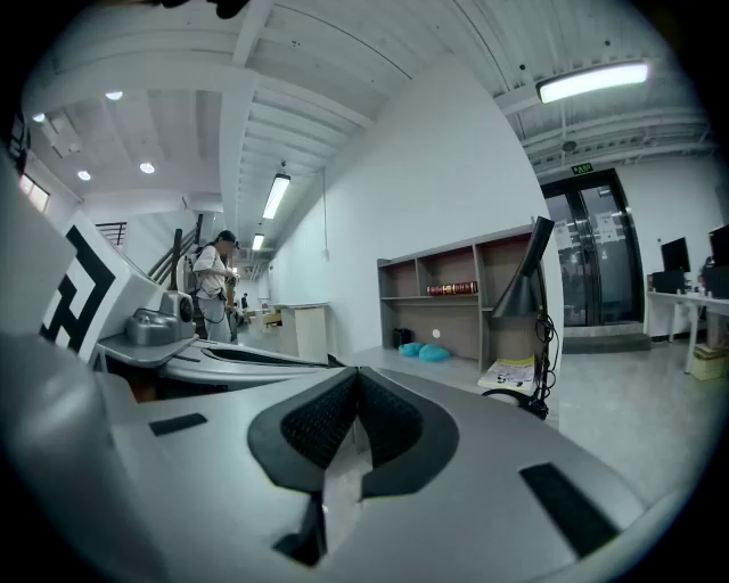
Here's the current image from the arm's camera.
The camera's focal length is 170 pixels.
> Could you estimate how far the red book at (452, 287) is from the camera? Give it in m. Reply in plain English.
The camera is 0.69 m from the red book at (452, 287).
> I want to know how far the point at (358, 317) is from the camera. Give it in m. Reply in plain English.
Roughly 1.56 m.
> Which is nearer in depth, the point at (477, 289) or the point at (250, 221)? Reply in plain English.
Pretty sure it's the point at (477, 289).
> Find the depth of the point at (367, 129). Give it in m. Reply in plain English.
It's 1.40 m away.
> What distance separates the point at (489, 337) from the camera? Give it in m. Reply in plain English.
Roughly 0.69 m.
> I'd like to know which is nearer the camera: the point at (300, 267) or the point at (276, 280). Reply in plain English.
Should be the point at (300, 267).
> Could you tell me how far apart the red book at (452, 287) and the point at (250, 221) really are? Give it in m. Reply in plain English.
Close to 4.15 m.
